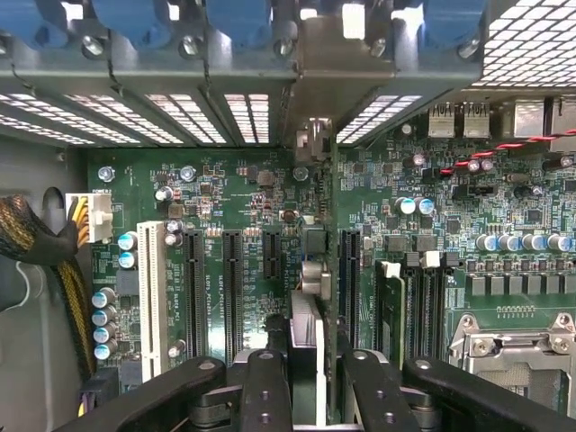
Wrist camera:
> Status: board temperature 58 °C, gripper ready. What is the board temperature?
The board temperature is 58 °C.
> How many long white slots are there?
There is one long white slot.
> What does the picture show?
A black gripper reaches into an open computer case with a green circuit board covered in slots, capacitors and connectors.
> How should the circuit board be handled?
By its edges, with static protection.
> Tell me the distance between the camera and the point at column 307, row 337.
118 millimetres
